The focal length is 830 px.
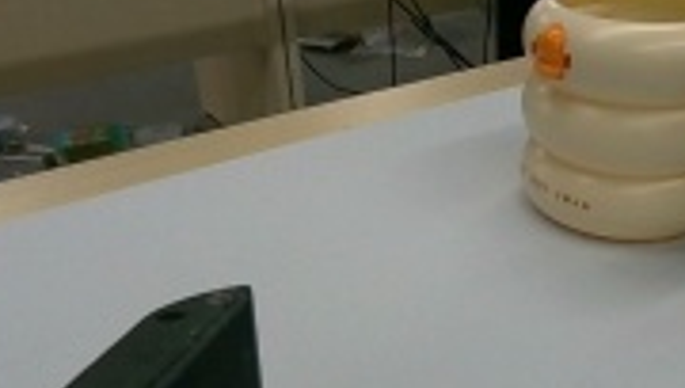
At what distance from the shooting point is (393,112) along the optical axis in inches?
22.78

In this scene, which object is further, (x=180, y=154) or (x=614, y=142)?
(x=180, y=154)

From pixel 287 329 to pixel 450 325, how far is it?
65mm

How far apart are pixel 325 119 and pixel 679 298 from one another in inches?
11.92

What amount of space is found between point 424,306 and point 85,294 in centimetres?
14.1

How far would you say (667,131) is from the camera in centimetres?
33.4

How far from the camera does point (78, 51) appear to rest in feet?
5.661

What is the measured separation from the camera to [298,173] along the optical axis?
1.525 feet

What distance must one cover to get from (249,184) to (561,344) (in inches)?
8.15

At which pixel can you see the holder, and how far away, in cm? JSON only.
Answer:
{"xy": [637, 108], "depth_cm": 33.5}

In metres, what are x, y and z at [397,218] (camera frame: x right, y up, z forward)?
(0.028, -0.012, 0.409)

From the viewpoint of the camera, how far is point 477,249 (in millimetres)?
376

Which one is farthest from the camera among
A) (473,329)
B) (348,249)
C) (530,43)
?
(348,249)

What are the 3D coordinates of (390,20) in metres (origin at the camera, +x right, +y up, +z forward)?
(0.119, 0.397, 1.969)

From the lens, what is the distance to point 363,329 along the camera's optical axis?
32.9 cm

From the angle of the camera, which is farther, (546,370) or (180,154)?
(180,154)

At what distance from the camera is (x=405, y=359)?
0.308 m

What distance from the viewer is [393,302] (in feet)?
1.129
